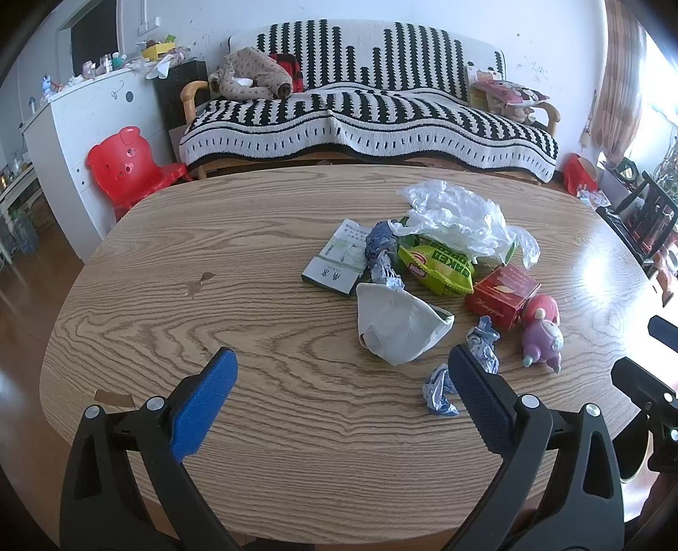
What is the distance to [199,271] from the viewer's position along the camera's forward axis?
0.955ft

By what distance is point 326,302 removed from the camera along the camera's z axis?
26.1cm

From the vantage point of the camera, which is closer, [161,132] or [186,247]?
[186,247]

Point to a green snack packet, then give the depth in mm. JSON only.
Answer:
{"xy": [440, 269], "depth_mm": 228}

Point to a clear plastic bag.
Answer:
[458,215]

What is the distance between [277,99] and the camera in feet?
2.81

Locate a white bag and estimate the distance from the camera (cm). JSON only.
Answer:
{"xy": [398, 324], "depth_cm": 18.2}

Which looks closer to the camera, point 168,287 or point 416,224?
point 416,224

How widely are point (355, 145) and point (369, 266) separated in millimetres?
743

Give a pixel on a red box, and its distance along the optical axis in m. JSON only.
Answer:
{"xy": [501, 293], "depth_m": 0.225}

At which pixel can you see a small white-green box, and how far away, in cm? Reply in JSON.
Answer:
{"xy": [339, 265], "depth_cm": 27.7}

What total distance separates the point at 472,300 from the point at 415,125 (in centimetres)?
81.7

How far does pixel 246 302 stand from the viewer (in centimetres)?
26.1

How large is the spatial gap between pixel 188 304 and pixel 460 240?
0.29m

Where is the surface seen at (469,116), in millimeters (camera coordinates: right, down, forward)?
(516, -631, 803)

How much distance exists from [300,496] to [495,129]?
1.19 m

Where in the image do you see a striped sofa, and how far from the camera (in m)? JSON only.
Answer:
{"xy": [365, 115], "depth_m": 0.803}

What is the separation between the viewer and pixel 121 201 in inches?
30.48

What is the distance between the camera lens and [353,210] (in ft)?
1.22

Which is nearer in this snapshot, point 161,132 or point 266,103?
point 266,103

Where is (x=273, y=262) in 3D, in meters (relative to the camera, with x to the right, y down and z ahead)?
(-0.078, -0.016, 0.301)

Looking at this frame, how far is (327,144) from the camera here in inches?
33.69

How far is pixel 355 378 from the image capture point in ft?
0.68
